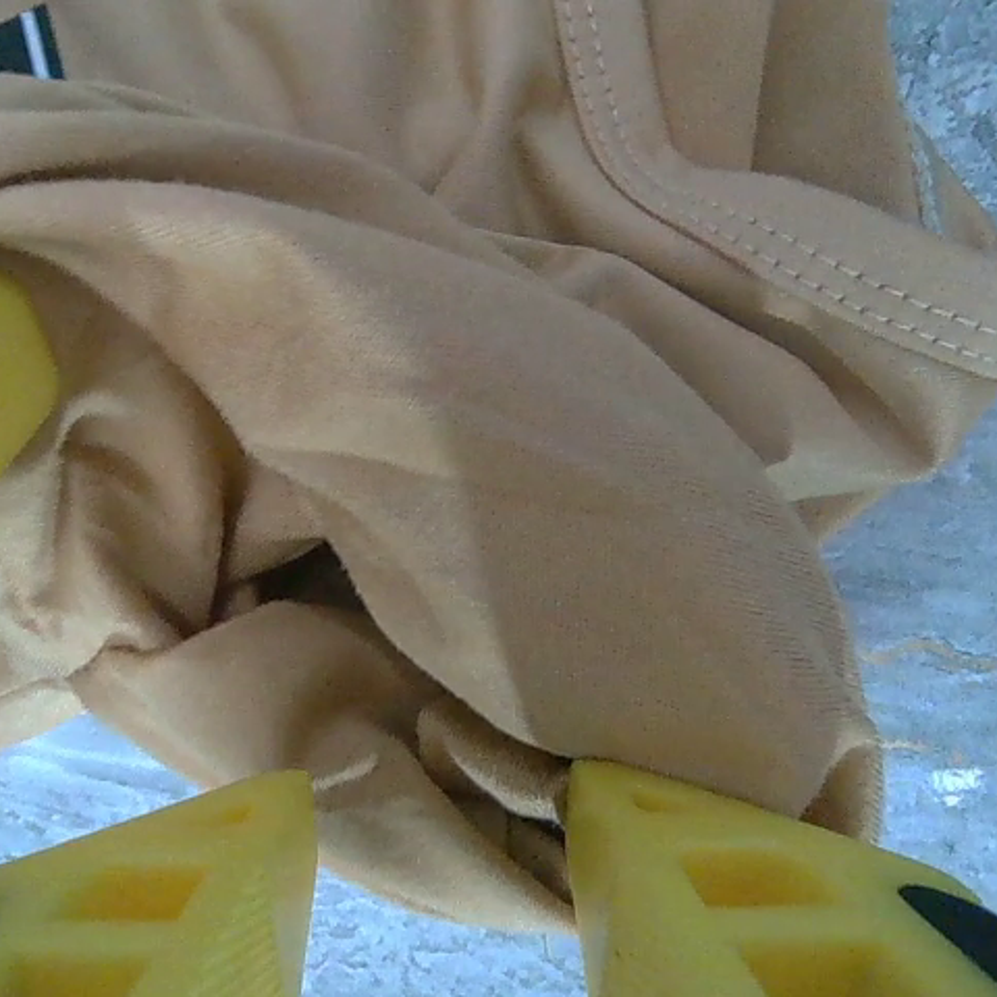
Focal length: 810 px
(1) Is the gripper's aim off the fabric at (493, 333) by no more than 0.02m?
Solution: nope
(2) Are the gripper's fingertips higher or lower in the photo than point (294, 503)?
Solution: In the photo, the gripper's fingertips appear lower than point (294, 503).
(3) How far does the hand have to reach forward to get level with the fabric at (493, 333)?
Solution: About 1.3cm, forward only.
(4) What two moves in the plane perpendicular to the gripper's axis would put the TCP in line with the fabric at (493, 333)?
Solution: Move the gripper 0.5cm right and 5.2cm up.
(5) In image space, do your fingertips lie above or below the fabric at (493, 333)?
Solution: The fingertips appear below the fabric at (493, 333) in the frame.
